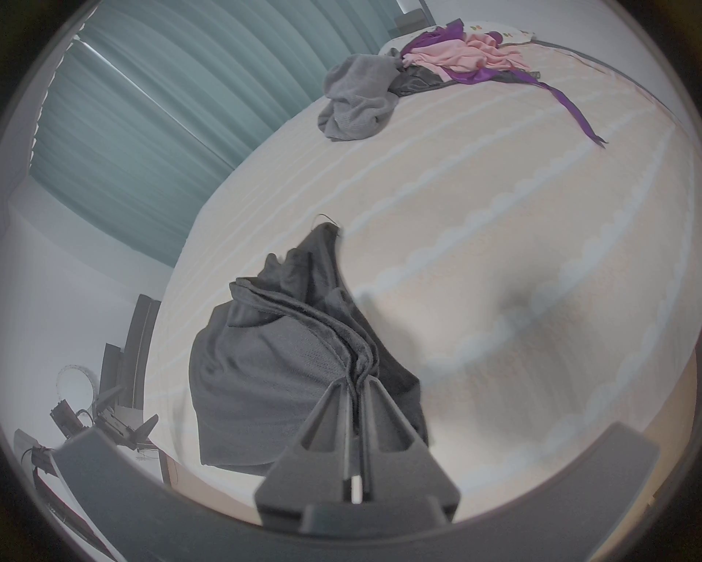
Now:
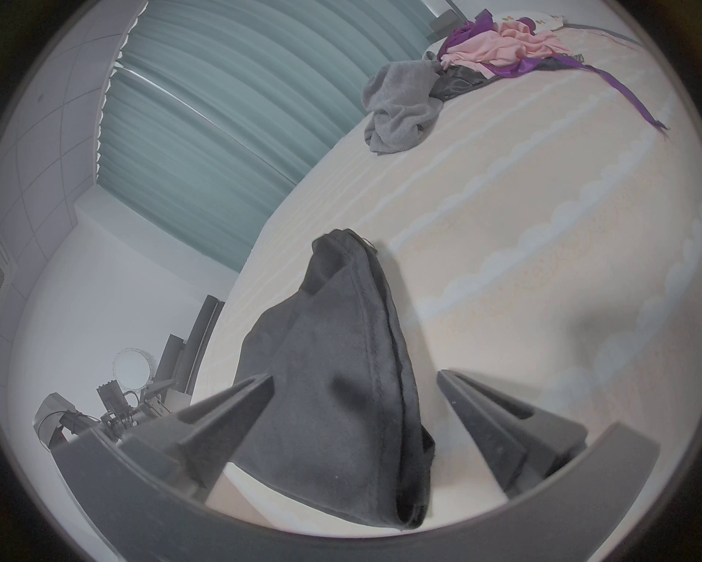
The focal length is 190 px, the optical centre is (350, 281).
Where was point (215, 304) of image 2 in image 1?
[149, 304]
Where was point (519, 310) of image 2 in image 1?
[470, 270]
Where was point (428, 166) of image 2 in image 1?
[385, 156]
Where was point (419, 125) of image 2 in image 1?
[377, 117]
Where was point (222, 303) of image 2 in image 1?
[157, 302]
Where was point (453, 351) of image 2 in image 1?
[423, 305]
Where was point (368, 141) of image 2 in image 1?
[321, 126]
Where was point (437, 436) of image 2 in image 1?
[419, 374]
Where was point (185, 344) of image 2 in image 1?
[123, 353]
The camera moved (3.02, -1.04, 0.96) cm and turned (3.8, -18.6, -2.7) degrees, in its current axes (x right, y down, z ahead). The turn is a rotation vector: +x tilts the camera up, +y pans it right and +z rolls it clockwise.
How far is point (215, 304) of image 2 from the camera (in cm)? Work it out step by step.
Same point in image 1: (149, 304)
Lens distortion: too large to triangulate
Depth by eye ~ 207.6 cm
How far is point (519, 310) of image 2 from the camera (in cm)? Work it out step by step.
Same point in image 1: (470, 270)
Lens distortion: too large to triangulate
Depth by eye ~ 7.6 cm
